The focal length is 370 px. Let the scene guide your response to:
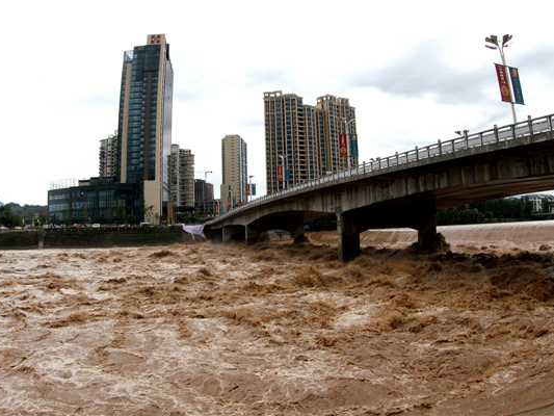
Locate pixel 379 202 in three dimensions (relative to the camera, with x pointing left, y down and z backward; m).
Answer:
(-9.24, -0.50, -32.64)

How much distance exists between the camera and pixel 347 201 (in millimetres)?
35956

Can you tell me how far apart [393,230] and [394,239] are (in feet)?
22.1

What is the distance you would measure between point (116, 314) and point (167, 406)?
10.3 metres

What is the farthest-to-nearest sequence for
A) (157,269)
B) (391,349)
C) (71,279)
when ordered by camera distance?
1. (157,269)
2. (71,279)
3. (391,349)

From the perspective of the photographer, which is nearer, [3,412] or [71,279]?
[3,412]

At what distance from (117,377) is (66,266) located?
32.8m

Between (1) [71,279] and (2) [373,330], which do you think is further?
(1) [71,279]

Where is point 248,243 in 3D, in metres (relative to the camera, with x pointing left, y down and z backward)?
(4.86, 6.26, -63.61)

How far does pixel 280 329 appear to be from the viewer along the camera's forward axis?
14.7 meters

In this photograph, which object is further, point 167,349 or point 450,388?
point 167,349

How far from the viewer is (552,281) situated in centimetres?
1863

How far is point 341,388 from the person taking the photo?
9.36 meters

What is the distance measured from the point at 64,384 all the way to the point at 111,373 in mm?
1177

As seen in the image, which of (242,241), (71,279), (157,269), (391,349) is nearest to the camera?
(391,349)

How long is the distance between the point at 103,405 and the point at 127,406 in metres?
0.60

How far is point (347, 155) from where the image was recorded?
121 ft

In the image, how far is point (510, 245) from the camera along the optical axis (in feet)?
142

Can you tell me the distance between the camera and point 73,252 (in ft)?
195

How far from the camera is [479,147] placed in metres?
21.2

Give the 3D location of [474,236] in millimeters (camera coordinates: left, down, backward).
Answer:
(-28195, 4094, -51682)

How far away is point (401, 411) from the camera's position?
810cm

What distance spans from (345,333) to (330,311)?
11.6 feet
